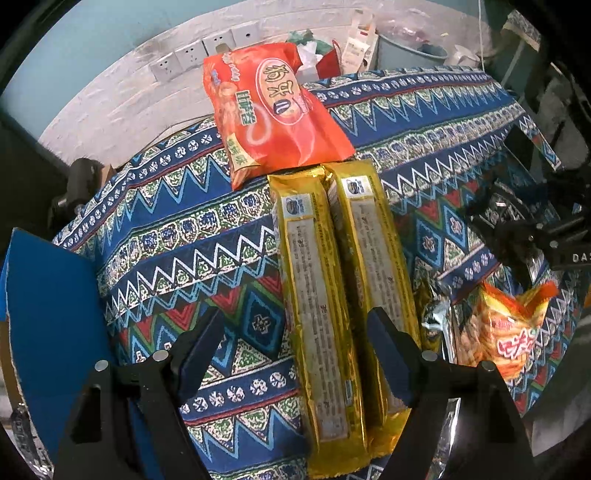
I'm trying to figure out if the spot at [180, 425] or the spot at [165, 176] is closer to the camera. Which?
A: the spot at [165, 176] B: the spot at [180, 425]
B
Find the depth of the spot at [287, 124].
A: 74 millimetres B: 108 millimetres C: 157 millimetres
C
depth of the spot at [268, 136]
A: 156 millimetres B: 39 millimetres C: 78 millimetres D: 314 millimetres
A
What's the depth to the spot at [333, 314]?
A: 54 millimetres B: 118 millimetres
B
